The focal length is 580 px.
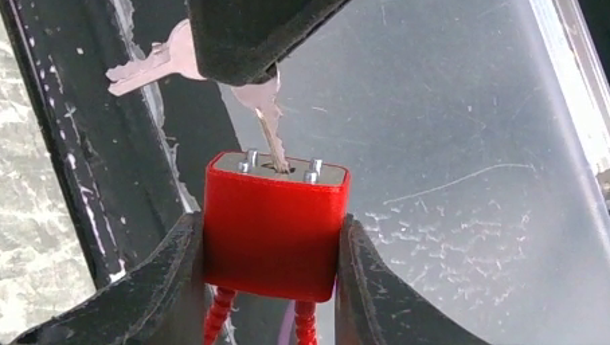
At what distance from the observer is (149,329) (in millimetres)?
79

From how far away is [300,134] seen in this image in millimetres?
458

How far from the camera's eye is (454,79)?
21.66 inches

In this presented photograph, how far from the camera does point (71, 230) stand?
37.0cm

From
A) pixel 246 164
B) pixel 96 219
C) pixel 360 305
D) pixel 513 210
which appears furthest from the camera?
pixel 513 210

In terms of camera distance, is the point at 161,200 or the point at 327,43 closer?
the point at 161,200

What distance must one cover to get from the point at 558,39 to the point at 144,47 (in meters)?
0.46

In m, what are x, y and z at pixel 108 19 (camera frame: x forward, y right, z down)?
(0.403, -0.138, -0.107)

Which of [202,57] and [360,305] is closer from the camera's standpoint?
[360,305]

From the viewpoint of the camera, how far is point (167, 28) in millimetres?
417

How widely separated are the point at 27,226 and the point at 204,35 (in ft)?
0.93

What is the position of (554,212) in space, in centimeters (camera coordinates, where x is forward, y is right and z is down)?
(58.5, 25.2, 4.1)

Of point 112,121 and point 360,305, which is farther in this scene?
point 112,121

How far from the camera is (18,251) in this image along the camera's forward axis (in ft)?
1.16

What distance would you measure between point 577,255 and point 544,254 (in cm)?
4.9

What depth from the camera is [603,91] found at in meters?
0.66

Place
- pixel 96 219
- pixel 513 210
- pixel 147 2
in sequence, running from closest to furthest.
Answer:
pixel 96 219 < pixel 147 2 < pixel 513 210

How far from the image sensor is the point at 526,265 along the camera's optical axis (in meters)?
0.55

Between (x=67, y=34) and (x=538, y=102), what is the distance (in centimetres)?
45.8

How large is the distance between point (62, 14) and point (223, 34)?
12.27 inches

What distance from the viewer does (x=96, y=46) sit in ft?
1.30

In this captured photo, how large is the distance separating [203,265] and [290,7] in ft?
0.17

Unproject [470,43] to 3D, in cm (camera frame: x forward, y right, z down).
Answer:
(57.0, 16.4, -12.8)
